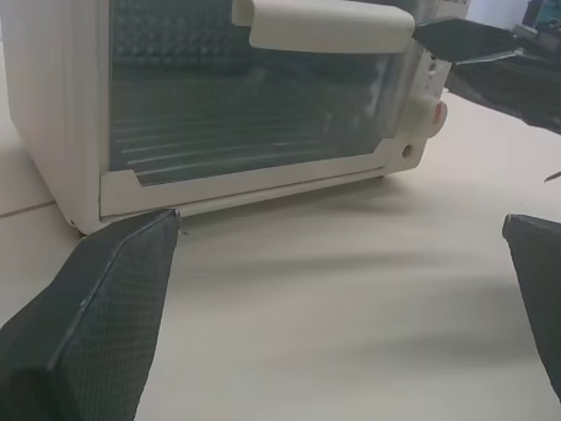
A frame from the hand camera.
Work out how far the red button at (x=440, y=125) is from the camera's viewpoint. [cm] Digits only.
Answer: 40.5
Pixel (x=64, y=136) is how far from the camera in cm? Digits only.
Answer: 25.6
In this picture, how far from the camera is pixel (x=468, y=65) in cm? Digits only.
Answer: 29.7
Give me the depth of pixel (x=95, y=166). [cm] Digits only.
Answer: 25.7
